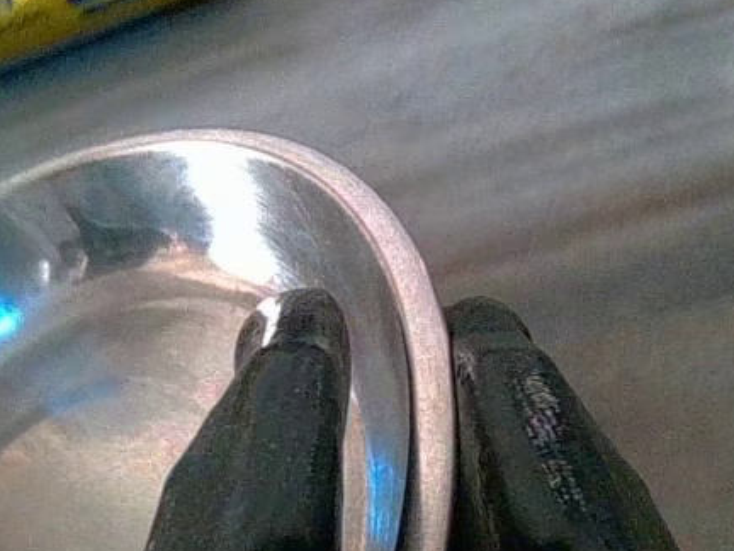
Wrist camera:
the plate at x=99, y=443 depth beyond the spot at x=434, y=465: 0.076 metres
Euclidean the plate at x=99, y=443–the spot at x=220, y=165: 0.067 metres
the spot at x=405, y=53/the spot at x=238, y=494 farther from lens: The spot at x=405, y=53
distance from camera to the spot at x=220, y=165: 0.150 metres
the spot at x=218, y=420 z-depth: 0.071 metres
